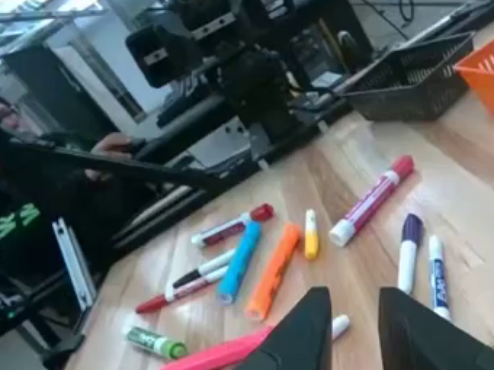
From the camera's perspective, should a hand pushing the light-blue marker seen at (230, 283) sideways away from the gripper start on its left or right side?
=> right
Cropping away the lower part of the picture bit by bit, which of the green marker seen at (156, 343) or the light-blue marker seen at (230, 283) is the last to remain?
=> the light-blue marker
